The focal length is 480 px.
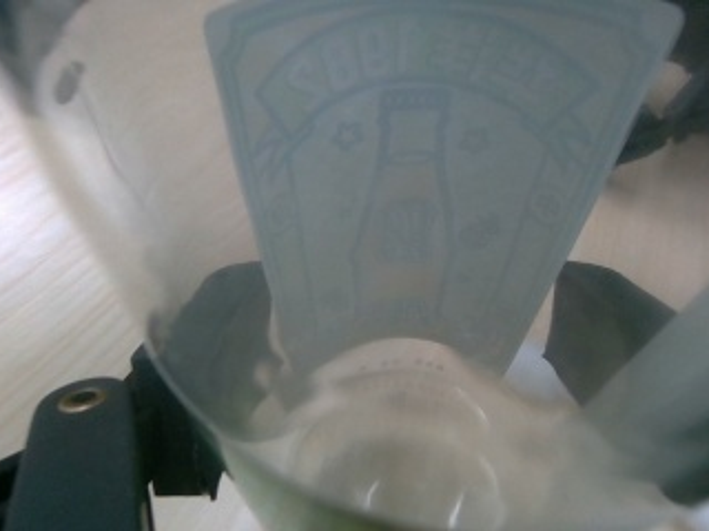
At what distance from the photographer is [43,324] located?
0.553ft

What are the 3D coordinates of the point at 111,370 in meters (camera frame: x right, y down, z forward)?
(-0.079, 0.034, 0.157)

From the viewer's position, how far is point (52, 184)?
0.213 m

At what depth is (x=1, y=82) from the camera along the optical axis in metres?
0.270

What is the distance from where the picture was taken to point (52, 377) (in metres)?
0.156

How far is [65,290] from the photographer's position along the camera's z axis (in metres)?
0.178

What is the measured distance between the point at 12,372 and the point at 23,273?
4.3 centimetres

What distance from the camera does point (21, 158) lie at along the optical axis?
0.740 feet

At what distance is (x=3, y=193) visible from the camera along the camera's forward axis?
0.210 m

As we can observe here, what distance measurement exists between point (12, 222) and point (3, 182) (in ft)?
0.095

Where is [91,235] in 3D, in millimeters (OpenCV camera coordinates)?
(-109, -12, 199)

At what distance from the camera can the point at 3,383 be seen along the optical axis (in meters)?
0.154

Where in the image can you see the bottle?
[415,167]
